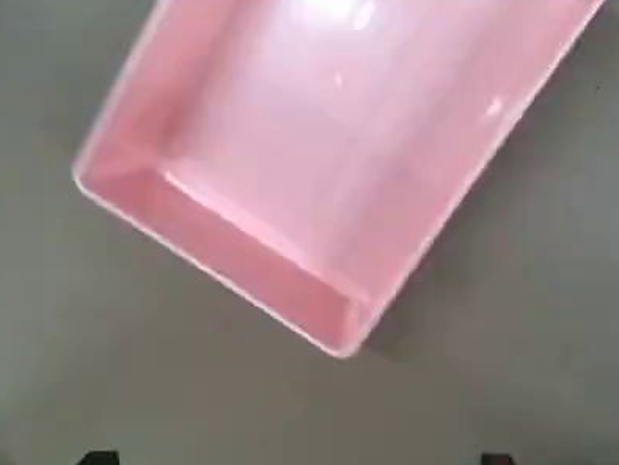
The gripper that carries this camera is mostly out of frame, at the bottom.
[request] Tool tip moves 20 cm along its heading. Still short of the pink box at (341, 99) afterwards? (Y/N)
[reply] Y.
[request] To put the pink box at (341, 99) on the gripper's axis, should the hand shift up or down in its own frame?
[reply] Up.
